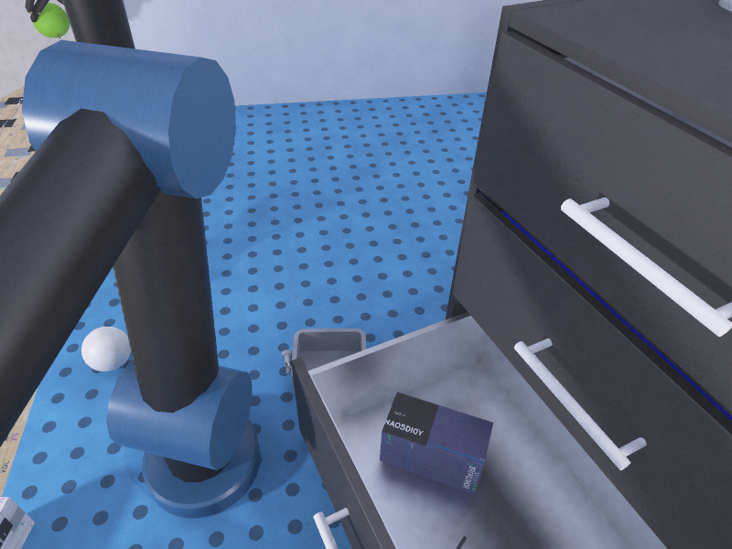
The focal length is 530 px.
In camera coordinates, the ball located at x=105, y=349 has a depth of 76.6 cm.
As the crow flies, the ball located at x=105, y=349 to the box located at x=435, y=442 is 48.5 cm.
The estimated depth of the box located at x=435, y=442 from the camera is 63.4 cm.
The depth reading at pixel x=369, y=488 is 66.8 cm.
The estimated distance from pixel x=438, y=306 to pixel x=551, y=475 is 33.1 cm.
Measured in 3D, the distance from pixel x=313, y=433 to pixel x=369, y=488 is 11.1 cm.
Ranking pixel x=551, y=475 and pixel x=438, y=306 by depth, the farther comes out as pixel x=438, y=306.
